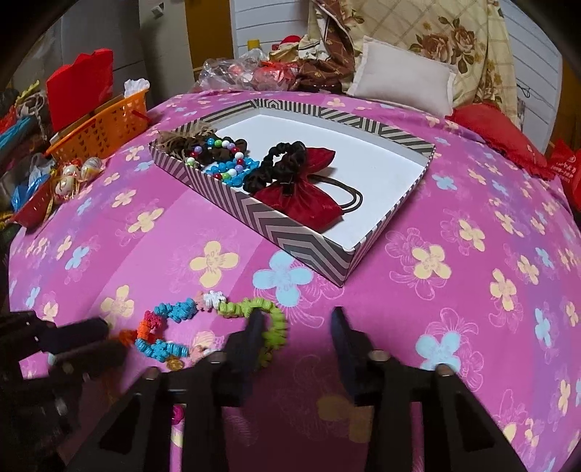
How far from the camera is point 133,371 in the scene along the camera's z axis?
10.5 centimetres

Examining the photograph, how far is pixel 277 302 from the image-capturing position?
137 mm

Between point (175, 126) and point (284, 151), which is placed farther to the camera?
point (175, 126)

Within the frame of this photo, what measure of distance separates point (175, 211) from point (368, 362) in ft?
0.690

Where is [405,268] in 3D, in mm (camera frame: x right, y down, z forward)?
(83, 7, 150)

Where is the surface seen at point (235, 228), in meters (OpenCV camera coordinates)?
(-0.047, -0.025, 0.180)

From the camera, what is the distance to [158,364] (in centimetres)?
11.0

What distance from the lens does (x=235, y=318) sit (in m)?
0.131

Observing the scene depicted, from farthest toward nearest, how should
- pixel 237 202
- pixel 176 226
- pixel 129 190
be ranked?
pixel 129 190 → pixel 176 226 → pixel 237 202

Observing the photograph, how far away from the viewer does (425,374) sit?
0.067m

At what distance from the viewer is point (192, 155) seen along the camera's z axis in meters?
0.220

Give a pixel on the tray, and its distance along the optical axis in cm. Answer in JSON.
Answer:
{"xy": [312, 251], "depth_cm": 13.3}

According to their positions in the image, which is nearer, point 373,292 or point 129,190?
point 373,292

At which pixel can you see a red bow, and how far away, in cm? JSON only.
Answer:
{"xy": [305, 196], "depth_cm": 17.1}

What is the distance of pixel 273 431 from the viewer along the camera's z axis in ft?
0.294

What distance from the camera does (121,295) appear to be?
140 mm

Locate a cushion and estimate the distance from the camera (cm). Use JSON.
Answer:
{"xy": [403, 85], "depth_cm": 55.6}

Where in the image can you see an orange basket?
(105, 129)

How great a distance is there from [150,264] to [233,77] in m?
0.911

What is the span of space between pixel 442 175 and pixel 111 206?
44.5 centimetres

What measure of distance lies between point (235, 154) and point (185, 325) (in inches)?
7.54
